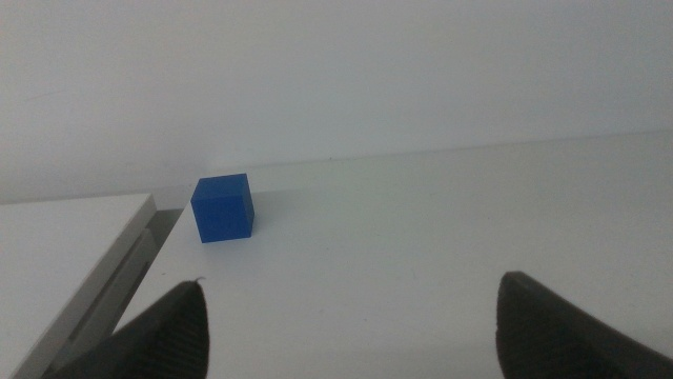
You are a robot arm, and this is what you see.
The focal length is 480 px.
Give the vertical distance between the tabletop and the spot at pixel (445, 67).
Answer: Its height is 4.3 inches.
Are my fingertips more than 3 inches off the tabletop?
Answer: Yes
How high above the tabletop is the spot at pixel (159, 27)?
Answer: It's 7.3 inches up.
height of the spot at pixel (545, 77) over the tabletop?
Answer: It's 3.3 inches up.
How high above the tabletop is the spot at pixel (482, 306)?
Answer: Its height is 0.0 inches.
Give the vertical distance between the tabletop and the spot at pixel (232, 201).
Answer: It's 1.8 inches up.
